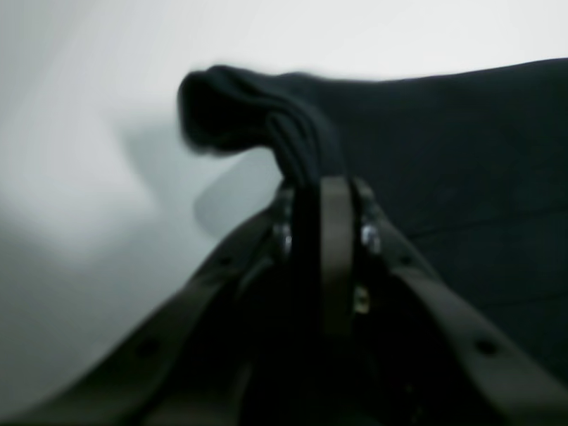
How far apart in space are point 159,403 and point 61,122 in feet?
0.839

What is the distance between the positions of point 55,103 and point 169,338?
25.7 centimetres

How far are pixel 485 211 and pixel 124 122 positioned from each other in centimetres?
21.8

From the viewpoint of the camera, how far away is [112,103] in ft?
0.835

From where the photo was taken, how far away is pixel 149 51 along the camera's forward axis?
0.257 meters

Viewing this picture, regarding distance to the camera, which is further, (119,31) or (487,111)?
(119,31)

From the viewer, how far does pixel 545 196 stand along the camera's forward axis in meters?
0.178

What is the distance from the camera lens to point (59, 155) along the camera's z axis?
256 millimetres

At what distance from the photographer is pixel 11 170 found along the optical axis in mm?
262

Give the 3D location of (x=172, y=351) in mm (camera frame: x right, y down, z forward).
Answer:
(-17, 22, 62)

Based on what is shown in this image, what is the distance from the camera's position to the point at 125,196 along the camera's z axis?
23.9cm

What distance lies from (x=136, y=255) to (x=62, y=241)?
51mm

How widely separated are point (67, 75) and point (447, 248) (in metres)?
0.265

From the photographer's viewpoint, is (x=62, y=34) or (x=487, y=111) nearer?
(x=487, y=111)

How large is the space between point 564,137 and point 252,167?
0.551 ft

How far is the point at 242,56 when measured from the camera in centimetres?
24.1

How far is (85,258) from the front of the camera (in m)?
0.238

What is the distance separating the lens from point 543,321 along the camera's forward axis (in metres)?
0.168

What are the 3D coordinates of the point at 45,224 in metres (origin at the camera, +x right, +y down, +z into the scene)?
(-0.146, 0.007, 0.248)

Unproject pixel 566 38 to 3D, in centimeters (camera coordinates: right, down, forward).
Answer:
(15.7, -9.7, 19.6)
